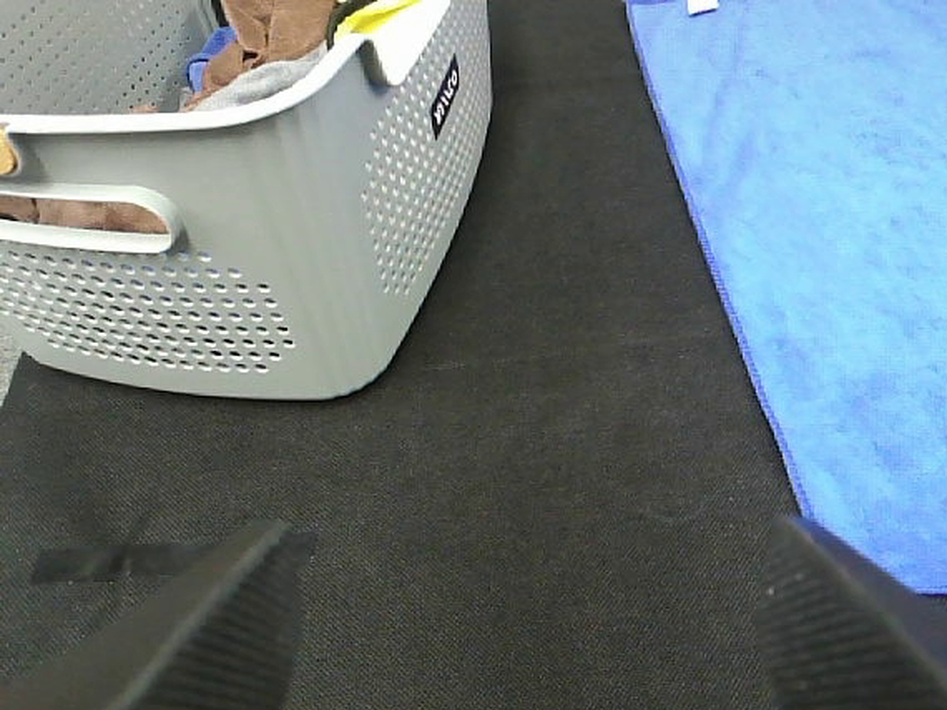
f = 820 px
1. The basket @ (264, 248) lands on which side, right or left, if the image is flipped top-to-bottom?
left
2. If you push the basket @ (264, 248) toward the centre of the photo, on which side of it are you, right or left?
left
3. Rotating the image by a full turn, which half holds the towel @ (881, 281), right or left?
right
